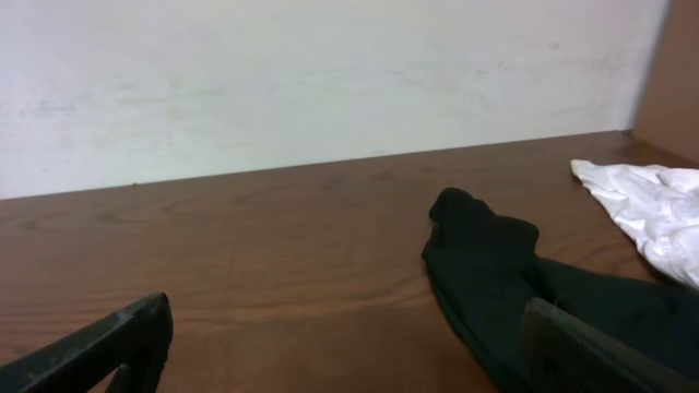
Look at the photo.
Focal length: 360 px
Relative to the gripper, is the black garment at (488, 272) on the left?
No.
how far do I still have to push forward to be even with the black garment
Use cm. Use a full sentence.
Looking down the gripper's axis, the fingertips are behind the black garment by 18.2 centimetres.
